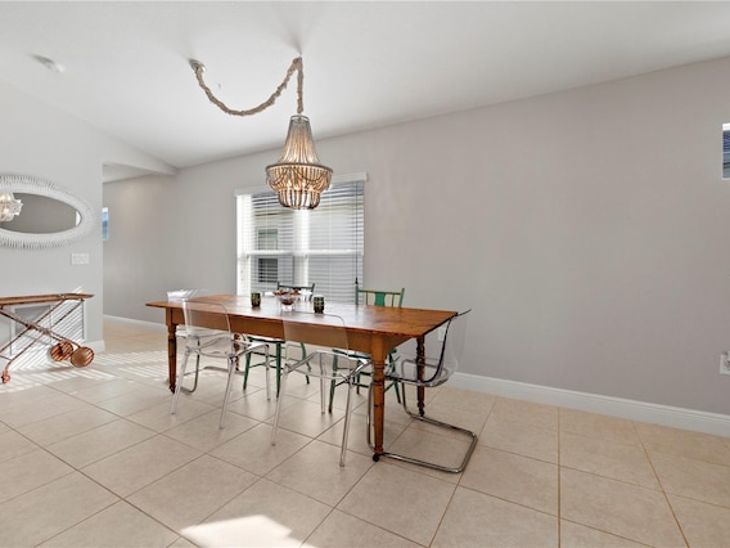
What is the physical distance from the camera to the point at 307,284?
4283 mm

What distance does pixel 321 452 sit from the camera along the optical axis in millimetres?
2200

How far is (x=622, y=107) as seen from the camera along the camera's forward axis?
105 inches

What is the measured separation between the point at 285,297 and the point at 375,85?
191cm

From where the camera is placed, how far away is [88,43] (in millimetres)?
2863

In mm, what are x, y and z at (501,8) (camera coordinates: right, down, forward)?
(822, -1594, 2167)

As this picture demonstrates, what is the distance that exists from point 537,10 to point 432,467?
2739mm

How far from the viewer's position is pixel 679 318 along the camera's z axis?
2540 mm

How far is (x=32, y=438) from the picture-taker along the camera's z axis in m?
2.31

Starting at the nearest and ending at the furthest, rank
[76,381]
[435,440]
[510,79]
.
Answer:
1. [435,440]
2. [510,79]
3. [76,381]

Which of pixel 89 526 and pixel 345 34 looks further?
pixel 345 34

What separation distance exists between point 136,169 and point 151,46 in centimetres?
266

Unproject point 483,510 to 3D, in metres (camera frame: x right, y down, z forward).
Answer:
(0.56, 1.12, 1.71)

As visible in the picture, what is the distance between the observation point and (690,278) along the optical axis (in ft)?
8.20

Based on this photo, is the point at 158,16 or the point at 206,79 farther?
the point at 206,79

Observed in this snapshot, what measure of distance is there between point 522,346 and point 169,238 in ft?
16.4

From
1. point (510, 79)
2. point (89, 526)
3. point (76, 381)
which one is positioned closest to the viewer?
point (89, 526)

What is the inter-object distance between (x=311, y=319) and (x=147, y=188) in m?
4.78

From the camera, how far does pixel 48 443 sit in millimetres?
2246

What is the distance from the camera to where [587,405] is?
2.81 meters

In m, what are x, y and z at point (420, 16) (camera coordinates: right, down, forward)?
(0.35, -1.62, 2.27)

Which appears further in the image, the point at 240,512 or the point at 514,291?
the point at 514,291

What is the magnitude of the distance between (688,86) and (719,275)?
1.31 metres
